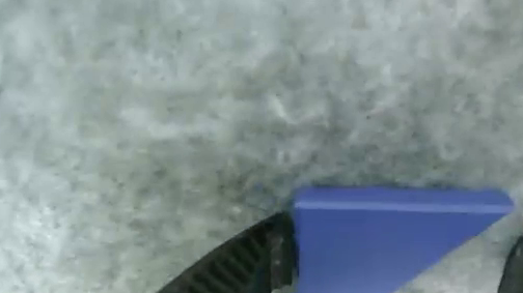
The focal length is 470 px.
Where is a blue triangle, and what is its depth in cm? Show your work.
Pixel: (372, 238)
Endpoints: (342, 187), (408, 281)
Apparent span = √((408 − 342)² + (281 − 187)²) = 115 px
Actual span ≈ 3.3 cm
Depth = focal length × actual span ÷ apparent span = 470 × 3.3 ÷ 115 = 13.5 cm
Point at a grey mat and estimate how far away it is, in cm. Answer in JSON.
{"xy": [295, 27], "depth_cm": 11.2}
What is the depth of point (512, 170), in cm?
12.3
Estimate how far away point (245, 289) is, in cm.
10.0
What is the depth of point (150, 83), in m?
0.122
